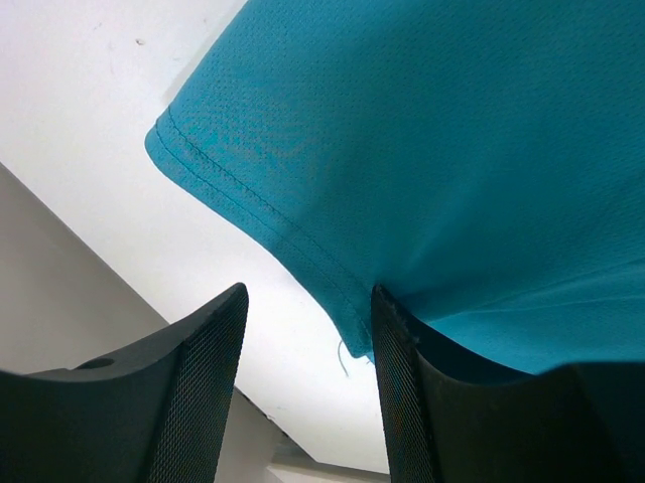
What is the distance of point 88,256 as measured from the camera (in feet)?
0.92

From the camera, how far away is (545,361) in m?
0.14

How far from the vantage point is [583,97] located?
0.09 m

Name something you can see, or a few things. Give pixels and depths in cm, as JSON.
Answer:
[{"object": "t-shirt", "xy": [453, 131], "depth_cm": 10.5}]

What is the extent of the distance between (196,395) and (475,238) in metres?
0.09

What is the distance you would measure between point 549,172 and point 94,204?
0.21 m

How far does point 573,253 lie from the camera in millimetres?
110

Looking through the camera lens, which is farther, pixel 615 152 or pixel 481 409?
pixel 615 152

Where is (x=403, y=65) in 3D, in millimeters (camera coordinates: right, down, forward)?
(20, -45, 99)

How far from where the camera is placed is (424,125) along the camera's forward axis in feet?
0.35

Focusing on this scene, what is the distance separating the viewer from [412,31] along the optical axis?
0.09m

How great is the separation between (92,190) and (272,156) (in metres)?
0.12

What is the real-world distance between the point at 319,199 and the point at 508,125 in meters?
0.06

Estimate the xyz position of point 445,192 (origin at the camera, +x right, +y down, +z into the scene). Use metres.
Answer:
(0.036, -0.015, 0.116)

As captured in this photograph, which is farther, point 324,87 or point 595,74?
point 324,87

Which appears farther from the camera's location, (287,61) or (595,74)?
(287,61)

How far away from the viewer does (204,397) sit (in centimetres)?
9.4

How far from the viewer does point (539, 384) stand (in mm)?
38
